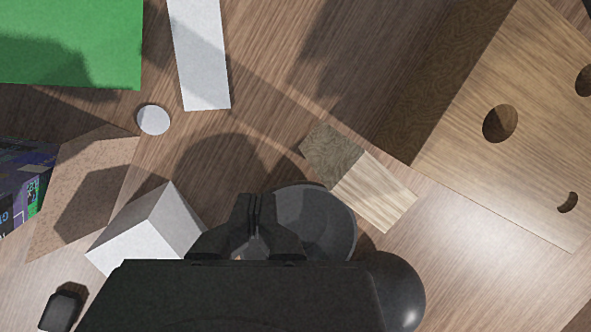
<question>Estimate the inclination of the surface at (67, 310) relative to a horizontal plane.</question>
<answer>2°.</answer>
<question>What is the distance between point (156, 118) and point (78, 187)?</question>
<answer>0.060 metres.</answer>
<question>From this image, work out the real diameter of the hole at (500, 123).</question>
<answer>0.024 metres.</answer>
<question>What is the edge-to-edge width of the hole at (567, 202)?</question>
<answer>0.017 metres.</answer>
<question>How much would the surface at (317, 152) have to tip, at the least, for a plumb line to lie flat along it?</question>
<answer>0°.</answer>
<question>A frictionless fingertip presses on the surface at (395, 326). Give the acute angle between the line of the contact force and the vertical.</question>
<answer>8°.</answer>
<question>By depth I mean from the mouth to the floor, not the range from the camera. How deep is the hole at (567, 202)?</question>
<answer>0.004 metres.</answer>
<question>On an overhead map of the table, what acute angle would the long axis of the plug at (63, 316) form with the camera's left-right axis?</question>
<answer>60°.</answer>
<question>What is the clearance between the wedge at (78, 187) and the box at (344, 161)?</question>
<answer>0.108 metres.</answer>
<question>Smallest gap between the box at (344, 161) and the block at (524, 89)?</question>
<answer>0.011 metres.</answer>
